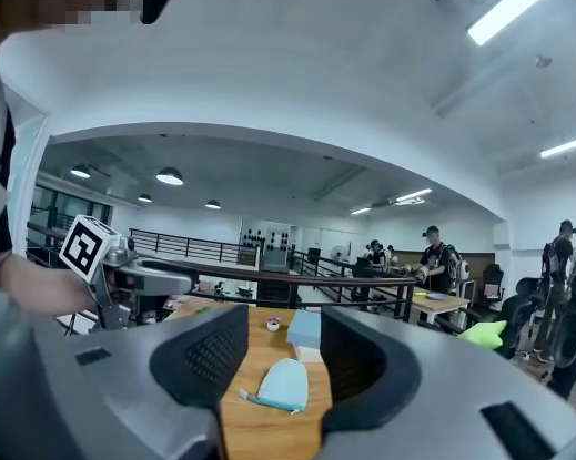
Tell me the distance between the camera and pixel x=416, y=181.
=> Approximately 5.5 feet
Tell me the distance between the camera and pixel x=173, y=198.
=> Approximately 18.6 feet
Tell me the distance between the camera and pixel x=359, y=294.
=> Approximately 8.2 feet
Tell me the distance between the camera and pixel x=246, y=212.
=> Approximately 20.4 feet
